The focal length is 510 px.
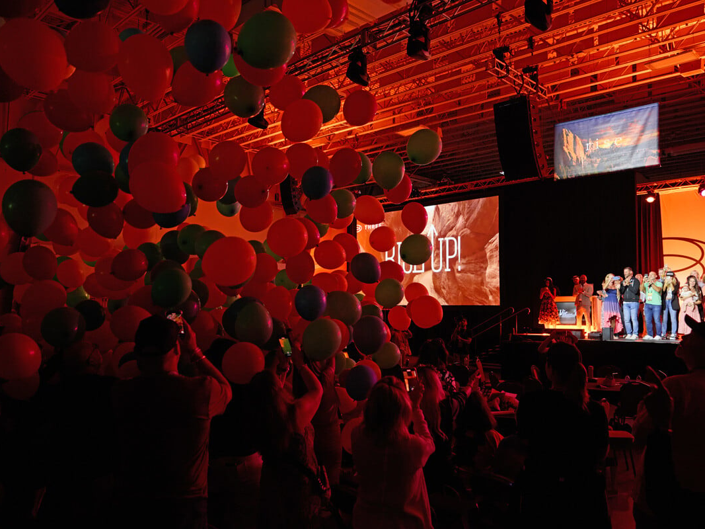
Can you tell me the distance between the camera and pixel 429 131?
3578 mm

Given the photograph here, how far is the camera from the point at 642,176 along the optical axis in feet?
40.2

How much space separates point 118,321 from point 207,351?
0.59m

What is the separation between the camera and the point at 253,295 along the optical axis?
11.1ft

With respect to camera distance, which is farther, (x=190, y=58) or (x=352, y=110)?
(x=352, y=110)

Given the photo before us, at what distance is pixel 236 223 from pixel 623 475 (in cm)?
997

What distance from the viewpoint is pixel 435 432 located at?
2714 millimetres

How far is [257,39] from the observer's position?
2.34 meters

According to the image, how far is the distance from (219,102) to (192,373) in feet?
23.1

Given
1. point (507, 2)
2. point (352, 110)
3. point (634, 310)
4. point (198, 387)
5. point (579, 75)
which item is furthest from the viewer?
point (634, 310)

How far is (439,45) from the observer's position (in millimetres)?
7702

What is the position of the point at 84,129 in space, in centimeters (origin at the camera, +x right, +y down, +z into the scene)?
(-155, -78, 297)

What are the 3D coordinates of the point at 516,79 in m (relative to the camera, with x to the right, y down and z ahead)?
(2.58, -2.90, 8.03)

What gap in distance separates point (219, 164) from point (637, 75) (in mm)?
8206

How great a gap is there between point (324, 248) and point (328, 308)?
63cm

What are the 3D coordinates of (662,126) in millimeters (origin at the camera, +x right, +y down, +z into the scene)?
(6559, -2915, 10789)

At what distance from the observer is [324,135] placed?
10849 millimetres

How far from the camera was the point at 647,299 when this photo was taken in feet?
32.0

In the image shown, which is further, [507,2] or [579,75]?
[579,75]

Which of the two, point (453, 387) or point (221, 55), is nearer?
point (221, 55)

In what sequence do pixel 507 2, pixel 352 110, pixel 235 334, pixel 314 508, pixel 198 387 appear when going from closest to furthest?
pixel 198 387
pixel 314 508
pixel 235 334
pixel 352 110
pixel 507 2

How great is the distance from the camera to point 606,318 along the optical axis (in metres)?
10.8

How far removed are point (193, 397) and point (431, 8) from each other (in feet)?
17.3
